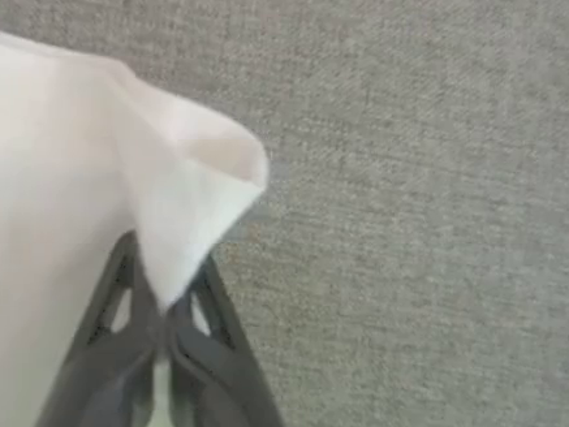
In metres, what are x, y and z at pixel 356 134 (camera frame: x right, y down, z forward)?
(0.012, -0.013, 0.112)

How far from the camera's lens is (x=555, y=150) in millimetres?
122

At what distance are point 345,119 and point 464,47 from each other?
0.082 ft

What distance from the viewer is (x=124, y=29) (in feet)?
0.334

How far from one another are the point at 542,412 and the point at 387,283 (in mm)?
34

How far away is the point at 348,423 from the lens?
0.362ft

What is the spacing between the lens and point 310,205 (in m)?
0.109

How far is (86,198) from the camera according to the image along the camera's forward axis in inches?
3.83

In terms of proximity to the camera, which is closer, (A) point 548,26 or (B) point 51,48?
(B) point 51,48

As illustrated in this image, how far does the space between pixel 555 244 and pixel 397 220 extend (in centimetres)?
2.8

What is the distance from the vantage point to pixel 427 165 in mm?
115

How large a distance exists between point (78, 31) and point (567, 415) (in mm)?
104

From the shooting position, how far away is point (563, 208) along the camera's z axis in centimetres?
12.2

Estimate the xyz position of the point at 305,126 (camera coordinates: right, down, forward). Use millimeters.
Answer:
(3, -14, 109)

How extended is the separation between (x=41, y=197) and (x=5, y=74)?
2.1 cm

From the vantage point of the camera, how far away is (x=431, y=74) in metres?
0.116

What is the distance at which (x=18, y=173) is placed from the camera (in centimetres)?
9.3

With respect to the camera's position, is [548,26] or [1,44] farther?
[548,26]

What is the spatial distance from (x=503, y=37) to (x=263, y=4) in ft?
0.139

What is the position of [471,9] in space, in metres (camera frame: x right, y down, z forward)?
(0.032, -0.036, 0.119)
